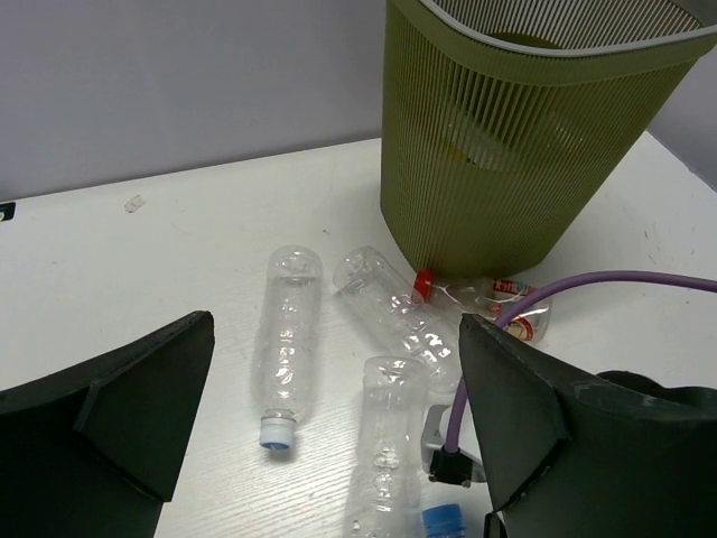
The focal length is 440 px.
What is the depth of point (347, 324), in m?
0.50
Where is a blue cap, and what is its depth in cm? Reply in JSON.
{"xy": [441, 520], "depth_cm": 37.6}
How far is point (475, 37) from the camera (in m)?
0.29
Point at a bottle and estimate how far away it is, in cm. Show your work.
Position in the image: (285, 348)
Edge pixels: (256, 346), (314, 350)
Size in pixels = √((314 - 256)² + (350 - 346)²) = 58 px
Real size ≈ 6.1 cm
Distance from the camera = focal length × real size / size in pixels = 440 × 6.1 / 58 = 46.3 cm
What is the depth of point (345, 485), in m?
0.40
